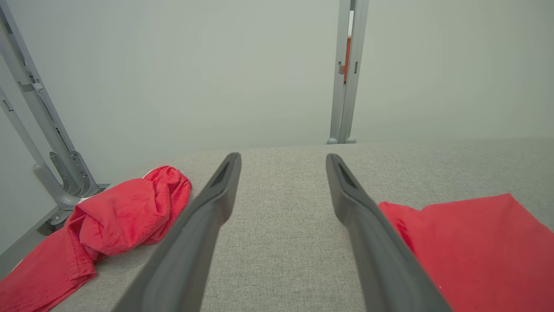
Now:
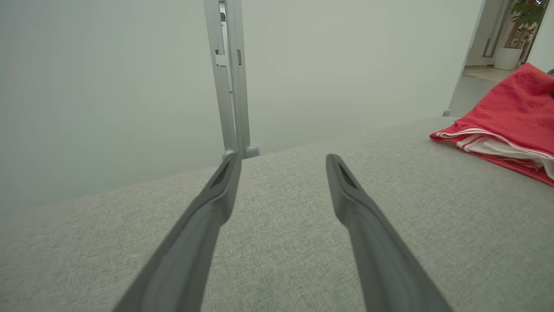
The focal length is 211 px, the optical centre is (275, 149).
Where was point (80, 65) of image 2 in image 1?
[253, 70]
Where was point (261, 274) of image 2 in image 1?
[372, 192]
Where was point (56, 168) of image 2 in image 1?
[224, 132]
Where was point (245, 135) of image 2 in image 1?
[347, 128]
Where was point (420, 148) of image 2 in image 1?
[505, 156]
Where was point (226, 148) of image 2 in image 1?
[330, 136]
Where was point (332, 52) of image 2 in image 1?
[441, 64]
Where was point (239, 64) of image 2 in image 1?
[355, 72]
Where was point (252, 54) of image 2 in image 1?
[366, 65]
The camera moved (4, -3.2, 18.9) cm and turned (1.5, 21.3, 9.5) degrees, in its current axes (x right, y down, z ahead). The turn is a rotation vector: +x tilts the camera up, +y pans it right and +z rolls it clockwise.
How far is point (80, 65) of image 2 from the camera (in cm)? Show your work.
Match in image 1: (253, 70)
Lens distortion: too large to triangulate
Estimated depth: about 39.8 cm
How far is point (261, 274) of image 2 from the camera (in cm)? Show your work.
Match in image 1: (372, 192)
Lens distortion: small
Corrected for the turn = (372, 192) rotated by (-1.5, -21.3, -9.5) degrees = (294, 184)
Disparity in y = 184 - 274 = -90 px
Pixels from centre = 184 - 149 = 35 px
Depth = (focal length * move down - pixels from centre * move ahead) / disparity = (211 * (-3.2) - 35 * 18.9) / (-90) = (-675.2 - 661.5) / (-90) = -1336.7 / (-90) = 14.9 cm
